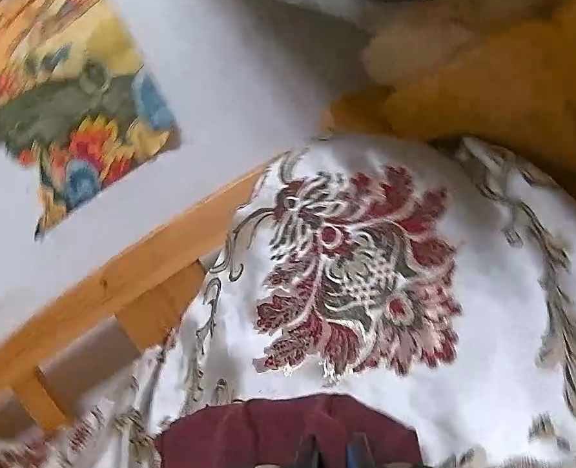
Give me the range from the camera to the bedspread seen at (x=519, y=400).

7.5 inches

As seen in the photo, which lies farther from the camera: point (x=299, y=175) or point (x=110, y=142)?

point (x=110, y=142)

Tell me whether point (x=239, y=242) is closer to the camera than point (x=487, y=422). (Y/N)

N

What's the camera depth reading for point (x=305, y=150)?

16.1 inches

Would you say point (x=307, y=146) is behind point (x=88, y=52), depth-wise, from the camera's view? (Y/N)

N

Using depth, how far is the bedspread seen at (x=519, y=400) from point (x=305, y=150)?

11.0 inches

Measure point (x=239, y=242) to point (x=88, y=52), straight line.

14.8 inches

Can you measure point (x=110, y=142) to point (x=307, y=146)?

12.2 inches

